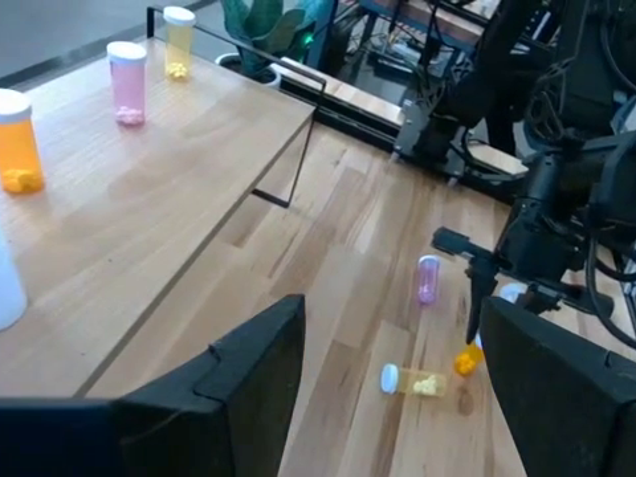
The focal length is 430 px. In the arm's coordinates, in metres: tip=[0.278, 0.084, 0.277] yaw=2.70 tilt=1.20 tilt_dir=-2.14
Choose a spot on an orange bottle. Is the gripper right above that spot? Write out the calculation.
Orange bottle: at (1, 106)
Going straight down, the gripper lands: below the picture
Error right in the picture ≈ -0.196 m
Error up in the picture ≈ 0.159 m
Picture right, in the arm's axes = (cos(yaw), sin(yaw)) = (cos(2.70), sin(2.70)) = (-0.904, 0.427)
Picture up, in the arm's axes = (-sin(yaw), cos(yaw)) = (-0.427, -0.904)
Move = error right × picture right + error up × picture up = -0.196 × (-0.904, 0.427) + 0.159 × (-0.427, -0.904) = (0.109, -0.227) m
Target = tip + move = (0.278, 0.084) + (0.109, -0.227) = (0.387, -0.143) m
Length of the move = √(0.109² + (-0.227)²) = 0.252 m
Lined up (within 0.02 m)? 0.252 ≥ 0.02, so no
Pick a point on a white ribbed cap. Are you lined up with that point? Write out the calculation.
White ribbed cap: at (125, 52)
Going straight down, the gripper lands: below the picture
Error right in the picture ≈ -0.171 m
Error up in the picture ≈ 0.263 m
Picture right, in the arm's axes = (cos(yaw), sin(yaw)) = (cos(2.70), sin(2.70)) = (-0.904, 0.427)
Picture up, in the arm's axes = (-sin(yaw), cos(yaw)) = (-0.427, -0.904)
Move = error right × picture right + error up × picture up = -0.171 × (-0.904, 0.427) + 0.263 × (-0.427, -0.904) = (0.042, -0.311) m
Target = tip + move = (0.278, 0.084) + (0.042, -0.311) = (0.320, -0.227) m
Length of the move = √(0.042² + (-0.311)²) = 0.314 m
Lined up (within 0.02 m)? 0.314 ≥ 0.02, so no
